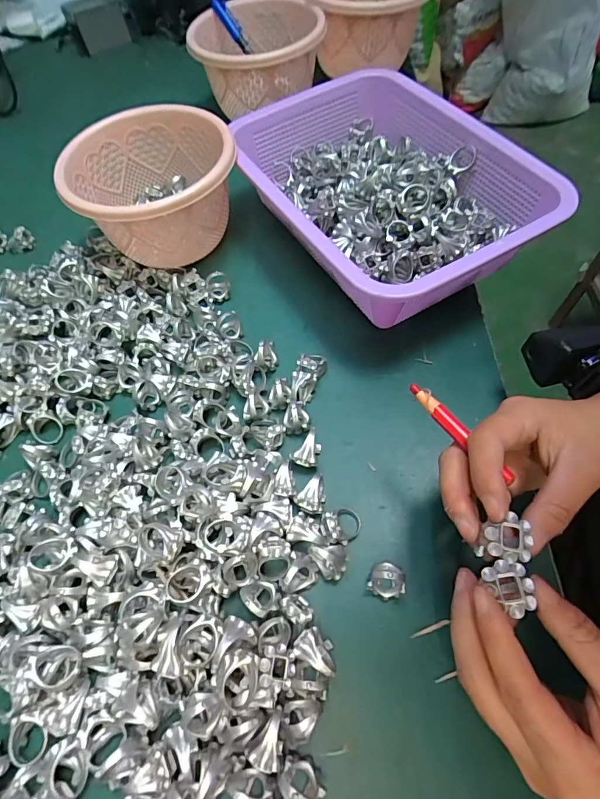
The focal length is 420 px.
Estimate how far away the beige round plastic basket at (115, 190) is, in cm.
39.0
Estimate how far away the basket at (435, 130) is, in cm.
38.1
